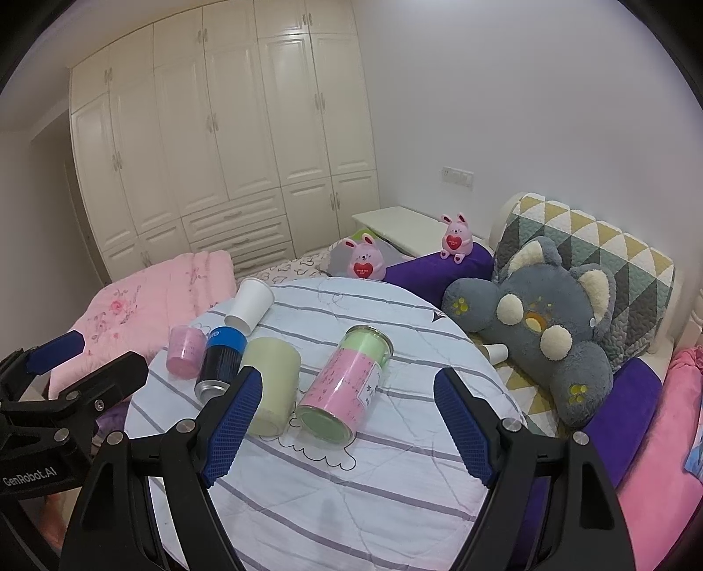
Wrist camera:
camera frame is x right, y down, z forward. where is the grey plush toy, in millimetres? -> (540, 55, 572)
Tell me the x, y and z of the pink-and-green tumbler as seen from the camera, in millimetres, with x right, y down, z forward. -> (-1, 90, 260)
